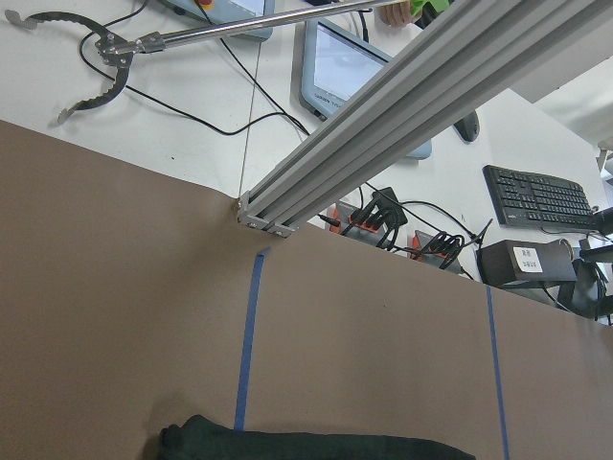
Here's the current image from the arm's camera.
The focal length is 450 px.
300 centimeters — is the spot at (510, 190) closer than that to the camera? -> Yep
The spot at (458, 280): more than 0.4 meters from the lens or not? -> Yep
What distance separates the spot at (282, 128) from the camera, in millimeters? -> 724 millimeters
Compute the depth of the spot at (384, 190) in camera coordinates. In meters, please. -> 0.79 meters
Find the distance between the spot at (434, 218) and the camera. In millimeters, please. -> 860 millimeters
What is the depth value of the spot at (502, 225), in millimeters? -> 987 millimeters
